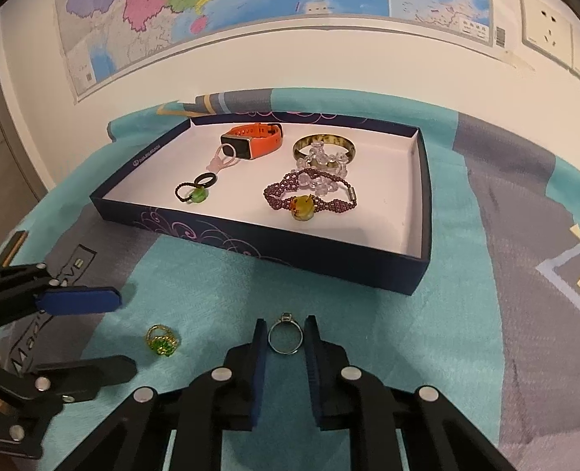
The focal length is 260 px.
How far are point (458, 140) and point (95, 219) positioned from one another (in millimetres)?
448

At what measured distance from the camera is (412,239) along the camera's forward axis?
15.7 cm

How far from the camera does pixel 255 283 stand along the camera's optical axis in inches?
5.86

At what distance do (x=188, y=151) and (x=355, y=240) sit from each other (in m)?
0.23

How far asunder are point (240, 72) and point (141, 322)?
36.6cm

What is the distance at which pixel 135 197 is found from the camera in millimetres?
233

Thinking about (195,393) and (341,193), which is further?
(341,193)

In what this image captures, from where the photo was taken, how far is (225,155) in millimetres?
267

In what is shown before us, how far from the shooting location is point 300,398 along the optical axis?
100 mm

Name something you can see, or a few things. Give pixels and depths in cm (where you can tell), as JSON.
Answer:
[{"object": "silver ring", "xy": [285, 336]}, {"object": "bangle", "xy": [326, 139]}, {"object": "gold ring", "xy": [162, 339]}, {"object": "dark blue tray", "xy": [282, 251], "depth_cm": 14.6}, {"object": "orange watch band", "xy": [254, 141]}]

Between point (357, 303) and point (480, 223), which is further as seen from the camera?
point (480, 223)

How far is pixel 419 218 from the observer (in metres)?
0.16

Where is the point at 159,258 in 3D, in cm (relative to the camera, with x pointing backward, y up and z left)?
(-17.2, -1.6, 9.7)

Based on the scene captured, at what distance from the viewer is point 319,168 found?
20.0 centimetres

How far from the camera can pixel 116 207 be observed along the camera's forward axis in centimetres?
18.8

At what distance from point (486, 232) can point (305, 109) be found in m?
0.27

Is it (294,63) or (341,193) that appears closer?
(341,193)

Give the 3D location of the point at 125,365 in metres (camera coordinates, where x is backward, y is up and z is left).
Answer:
(-0.089, -0.058, 0.077)
